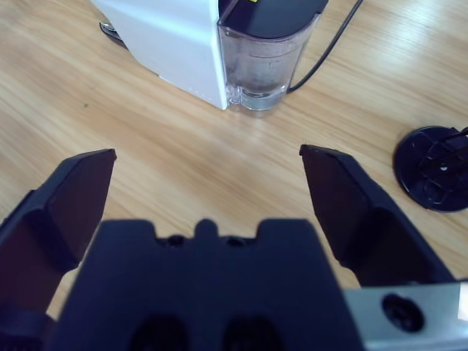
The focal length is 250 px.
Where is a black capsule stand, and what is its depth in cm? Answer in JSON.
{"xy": [430, 163], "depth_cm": 30.2}
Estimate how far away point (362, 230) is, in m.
0.08
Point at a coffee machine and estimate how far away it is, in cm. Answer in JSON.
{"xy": [220, 23], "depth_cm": 20.6}
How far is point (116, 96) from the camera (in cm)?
40.0
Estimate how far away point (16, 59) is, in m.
0.45
